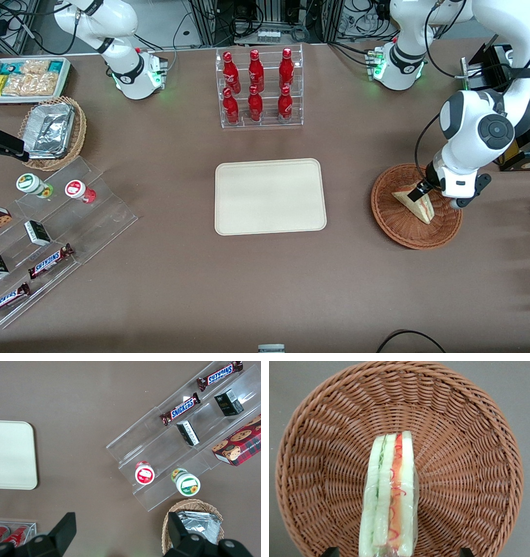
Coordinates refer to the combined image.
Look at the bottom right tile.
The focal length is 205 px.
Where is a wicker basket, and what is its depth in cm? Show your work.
Position in the image: (310, 462)
Endpoints: (275, 479), (522, 479)
Size in pixels = 522 - 275 = 247 px
Actual size: about 29.2 cm
Depth = focal length * actual size / size in pixels = 205 * 29.2 / 247 = 24.2 cm
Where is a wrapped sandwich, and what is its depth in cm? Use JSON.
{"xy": [388, 498], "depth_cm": 19.0}
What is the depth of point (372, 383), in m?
0.232
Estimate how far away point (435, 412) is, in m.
0.268
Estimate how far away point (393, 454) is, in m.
0.208
